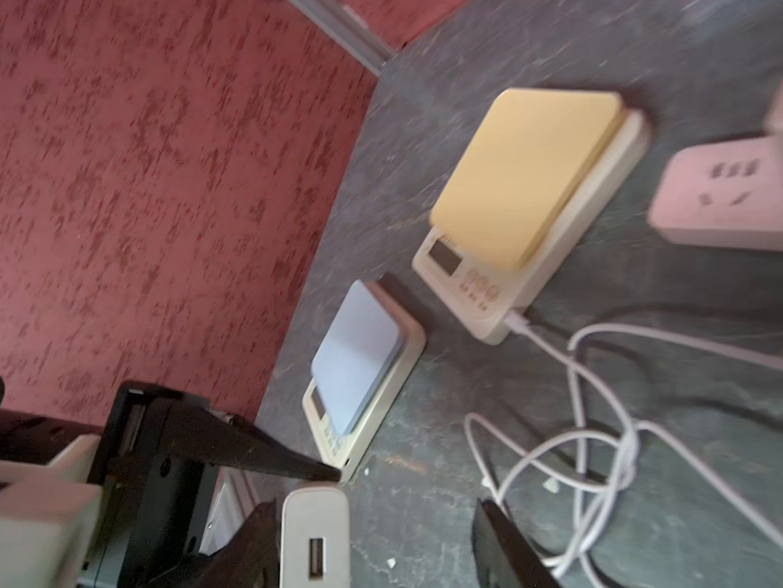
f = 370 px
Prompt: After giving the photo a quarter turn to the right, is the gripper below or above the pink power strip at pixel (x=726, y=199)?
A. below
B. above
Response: B

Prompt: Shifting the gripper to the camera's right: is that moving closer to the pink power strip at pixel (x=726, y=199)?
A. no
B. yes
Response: B

